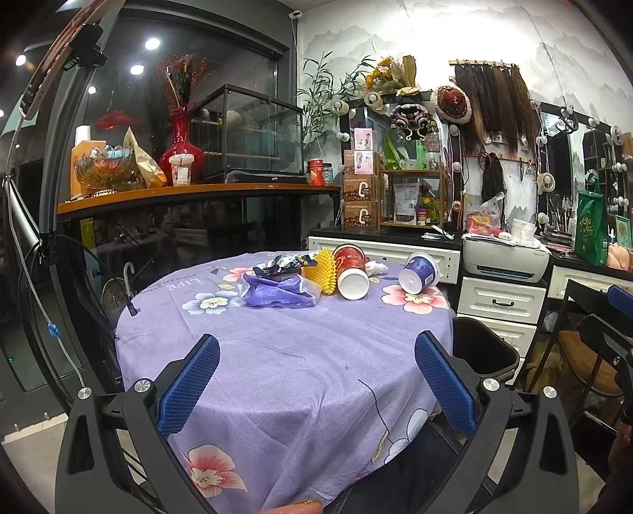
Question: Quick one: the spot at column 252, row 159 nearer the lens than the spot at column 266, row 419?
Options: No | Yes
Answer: No

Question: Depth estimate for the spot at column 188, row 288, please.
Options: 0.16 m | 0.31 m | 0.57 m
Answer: 0.57 m

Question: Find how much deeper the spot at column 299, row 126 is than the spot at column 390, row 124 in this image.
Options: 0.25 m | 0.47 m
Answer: 0.25 m

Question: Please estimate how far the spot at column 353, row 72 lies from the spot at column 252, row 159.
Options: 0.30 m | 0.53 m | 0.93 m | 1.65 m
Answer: 0.93 m

